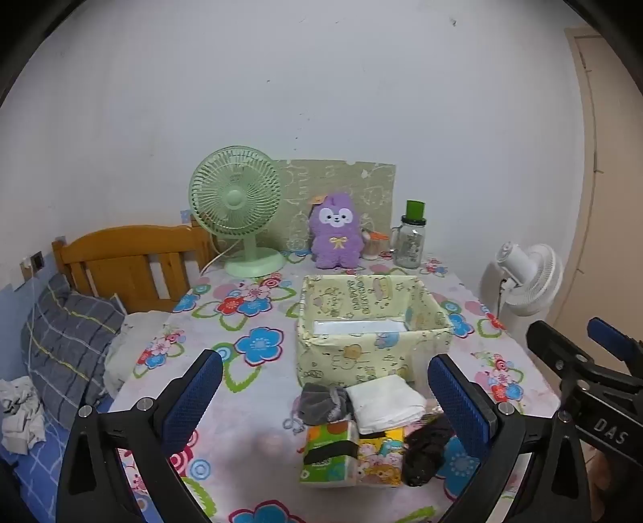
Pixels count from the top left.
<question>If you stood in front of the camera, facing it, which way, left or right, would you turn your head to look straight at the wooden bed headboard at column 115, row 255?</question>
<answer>Right</answer>
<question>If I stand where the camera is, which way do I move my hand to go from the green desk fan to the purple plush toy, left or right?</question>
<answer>Right</answer>
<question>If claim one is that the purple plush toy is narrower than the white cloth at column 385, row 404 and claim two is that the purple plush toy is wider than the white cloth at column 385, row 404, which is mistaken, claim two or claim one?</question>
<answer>Claim one</answer>
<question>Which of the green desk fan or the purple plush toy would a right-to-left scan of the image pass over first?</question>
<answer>The purple plush toy</answer>
